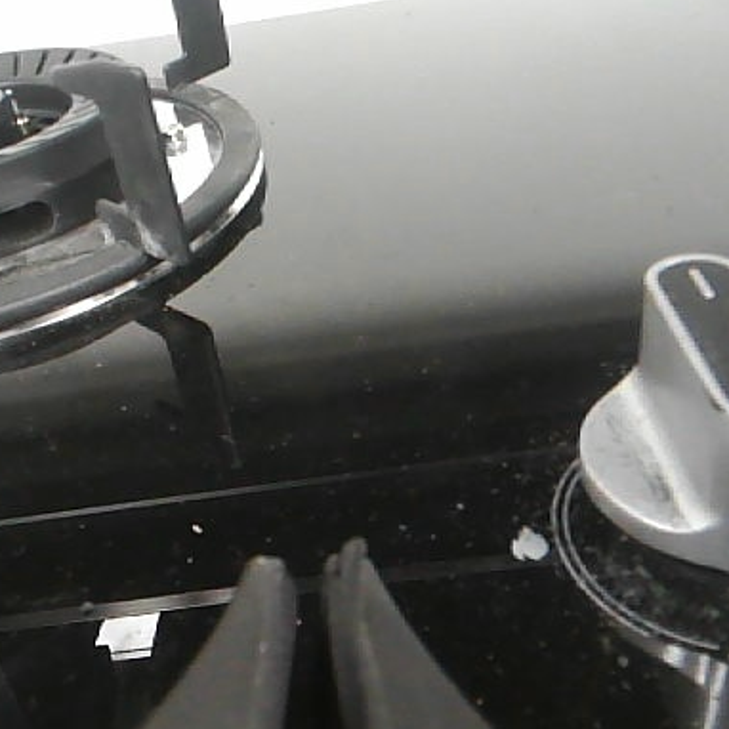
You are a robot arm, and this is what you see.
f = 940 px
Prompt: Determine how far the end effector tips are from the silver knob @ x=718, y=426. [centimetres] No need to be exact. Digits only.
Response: 7

